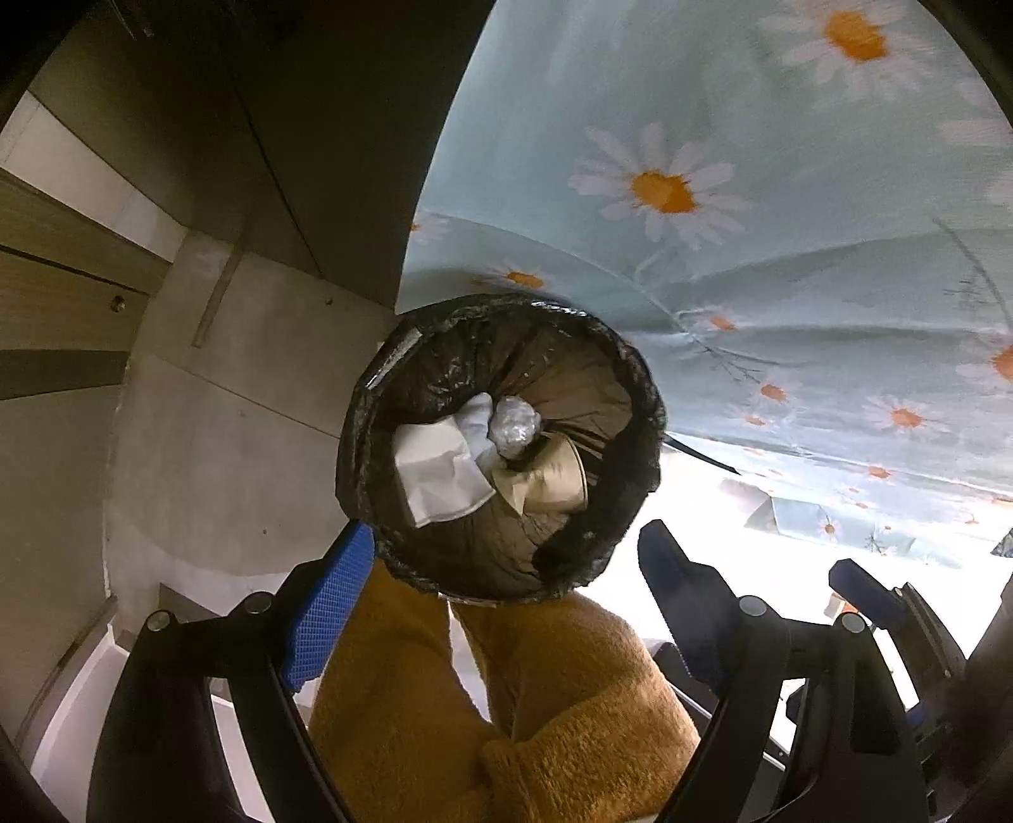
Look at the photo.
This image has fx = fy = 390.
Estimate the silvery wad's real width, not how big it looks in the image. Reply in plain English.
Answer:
The real width of the silvery wad is roughly 52 millimetres.
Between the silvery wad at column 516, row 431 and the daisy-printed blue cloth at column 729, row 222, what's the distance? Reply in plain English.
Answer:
Going straight from the silvery wad to the daisy-printed blue cloth covers 288 millimetres.
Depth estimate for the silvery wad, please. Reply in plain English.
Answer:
The distance between the lens and the silvery wad is 374 millimetres.
